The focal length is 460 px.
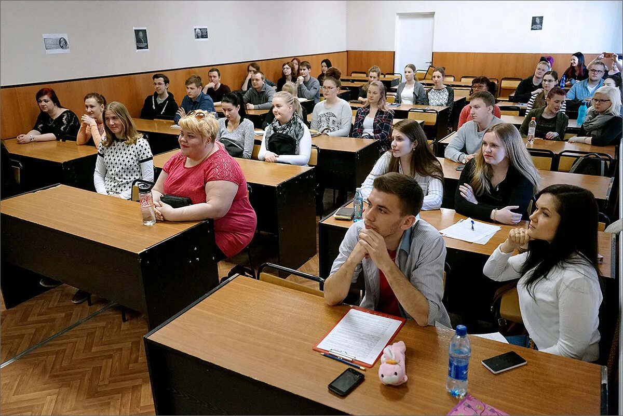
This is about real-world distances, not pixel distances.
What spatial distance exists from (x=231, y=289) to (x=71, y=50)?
544 centimetres

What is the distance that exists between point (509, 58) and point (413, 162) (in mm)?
9562

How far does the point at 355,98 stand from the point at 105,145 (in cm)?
746

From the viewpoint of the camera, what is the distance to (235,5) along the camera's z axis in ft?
28.6

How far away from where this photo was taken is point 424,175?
326cm

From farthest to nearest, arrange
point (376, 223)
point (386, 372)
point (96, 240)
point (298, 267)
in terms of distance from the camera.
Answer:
1. point (298, 267)
2. point (96, 240)
3. point (376, 223)
4. point (386, 372)

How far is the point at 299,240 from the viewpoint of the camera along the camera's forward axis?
13.2 feet

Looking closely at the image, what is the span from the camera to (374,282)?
2025mm

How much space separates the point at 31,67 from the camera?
568cm

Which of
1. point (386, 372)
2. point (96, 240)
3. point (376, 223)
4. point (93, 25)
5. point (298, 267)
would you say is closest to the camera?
point (386, 372)

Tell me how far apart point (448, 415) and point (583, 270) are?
0.81m

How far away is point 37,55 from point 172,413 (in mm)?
5419

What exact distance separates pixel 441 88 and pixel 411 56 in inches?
200

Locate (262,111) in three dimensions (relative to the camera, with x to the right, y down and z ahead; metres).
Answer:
(-0.78, -1.53, 7.32)

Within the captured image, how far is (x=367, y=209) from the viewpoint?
196cm

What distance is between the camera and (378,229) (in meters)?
1.90

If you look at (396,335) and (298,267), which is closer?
(396,335)

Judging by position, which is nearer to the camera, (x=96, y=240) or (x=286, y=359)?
(x=286, y=359)

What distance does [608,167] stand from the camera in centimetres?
429

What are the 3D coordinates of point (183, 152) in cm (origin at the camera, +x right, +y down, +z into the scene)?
(-82, -35, 296)

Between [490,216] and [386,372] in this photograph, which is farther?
[490,216]

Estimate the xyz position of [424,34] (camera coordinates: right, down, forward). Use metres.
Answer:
(2.98, -4.58, 12.18)

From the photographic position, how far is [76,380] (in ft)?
8.94
